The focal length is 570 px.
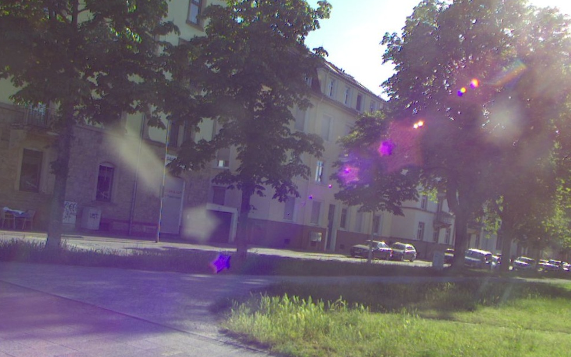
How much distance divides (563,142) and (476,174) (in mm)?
4648

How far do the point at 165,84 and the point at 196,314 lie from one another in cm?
591

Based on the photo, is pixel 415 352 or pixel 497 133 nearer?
pixel 415 352

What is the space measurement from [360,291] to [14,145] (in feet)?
60.0

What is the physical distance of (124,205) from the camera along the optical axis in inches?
1189

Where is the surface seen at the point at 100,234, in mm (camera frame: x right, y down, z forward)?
(-9402, 2761, 28806)

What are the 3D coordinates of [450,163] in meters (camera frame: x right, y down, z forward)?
(9.63, -0.80, 34.25)

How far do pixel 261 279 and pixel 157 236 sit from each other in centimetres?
1894

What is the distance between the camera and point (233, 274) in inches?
573

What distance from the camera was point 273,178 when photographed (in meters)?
16.1

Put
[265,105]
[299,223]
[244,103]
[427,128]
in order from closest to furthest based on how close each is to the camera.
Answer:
1. [265,105]
2. [244,103]
3. [427,128]
4. [299,223]

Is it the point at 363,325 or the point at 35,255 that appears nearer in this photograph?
the point at 363,325

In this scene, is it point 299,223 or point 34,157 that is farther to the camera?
point 299,223

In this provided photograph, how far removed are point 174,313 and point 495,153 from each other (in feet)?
89.6

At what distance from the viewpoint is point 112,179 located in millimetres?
29817

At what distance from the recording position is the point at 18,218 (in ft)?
79.3

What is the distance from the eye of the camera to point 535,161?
29062 mm

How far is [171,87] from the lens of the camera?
12522 mm

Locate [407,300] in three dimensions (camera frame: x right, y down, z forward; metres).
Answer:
(2.87, 2.79, 13.50)

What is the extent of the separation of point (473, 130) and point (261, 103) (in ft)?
53.8

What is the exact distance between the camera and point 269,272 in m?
15.9

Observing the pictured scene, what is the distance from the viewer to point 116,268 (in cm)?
1263

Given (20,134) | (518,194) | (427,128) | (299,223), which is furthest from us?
(299,223)
